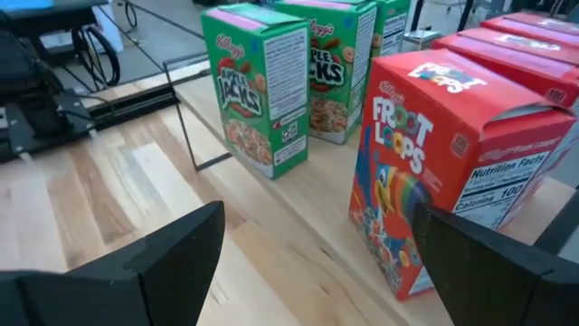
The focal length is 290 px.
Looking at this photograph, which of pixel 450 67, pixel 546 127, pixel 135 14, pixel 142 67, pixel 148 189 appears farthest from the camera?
pixel 135 14

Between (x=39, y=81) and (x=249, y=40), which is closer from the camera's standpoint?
(x=249, y=40)

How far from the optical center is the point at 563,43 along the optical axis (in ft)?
0.491

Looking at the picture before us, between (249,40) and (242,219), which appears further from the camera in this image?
(242,219)

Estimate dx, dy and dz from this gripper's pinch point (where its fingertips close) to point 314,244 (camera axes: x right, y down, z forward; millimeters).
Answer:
(16, 83, 270)

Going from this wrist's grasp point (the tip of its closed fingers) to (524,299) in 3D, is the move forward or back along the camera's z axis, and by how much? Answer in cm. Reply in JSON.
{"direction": "back", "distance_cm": 4.8}

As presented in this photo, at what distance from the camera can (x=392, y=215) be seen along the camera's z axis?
0.524ft

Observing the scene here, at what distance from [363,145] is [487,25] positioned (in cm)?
11.2

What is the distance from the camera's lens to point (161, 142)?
0.548 meters

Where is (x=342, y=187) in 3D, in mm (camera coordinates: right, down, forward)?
(41, 19, 246)

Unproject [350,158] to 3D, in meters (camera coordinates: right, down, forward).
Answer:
(0.053, -0.006, 0.275)

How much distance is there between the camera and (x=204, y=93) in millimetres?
375

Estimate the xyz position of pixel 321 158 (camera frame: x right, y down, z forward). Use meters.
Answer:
(0.026, -0.006, 0.275)

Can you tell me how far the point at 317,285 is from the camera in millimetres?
337

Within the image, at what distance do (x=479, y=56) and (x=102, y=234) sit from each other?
1.495 ft

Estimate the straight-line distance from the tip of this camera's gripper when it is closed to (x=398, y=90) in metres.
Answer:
0.067

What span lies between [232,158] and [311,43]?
308 millimetres

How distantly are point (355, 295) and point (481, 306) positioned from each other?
0.278 metres

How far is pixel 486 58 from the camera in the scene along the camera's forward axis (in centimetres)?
14.2

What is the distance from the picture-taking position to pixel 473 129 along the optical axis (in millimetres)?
99

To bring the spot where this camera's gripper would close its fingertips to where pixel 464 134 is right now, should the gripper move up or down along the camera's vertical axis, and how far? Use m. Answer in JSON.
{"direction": "up", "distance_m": 0.029}

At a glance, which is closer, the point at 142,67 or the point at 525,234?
the point at 525,234

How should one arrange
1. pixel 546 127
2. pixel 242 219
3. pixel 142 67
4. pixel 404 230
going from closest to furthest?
pixel 546 127, pixel 404 230, pixel 242 219, pixel 142 67

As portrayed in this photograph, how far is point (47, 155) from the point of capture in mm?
521

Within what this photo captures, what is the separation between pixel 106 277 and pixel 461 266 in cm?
8.6

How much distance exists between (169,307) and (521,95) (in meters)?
0.133

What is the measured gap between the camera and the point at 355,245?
0.204 m
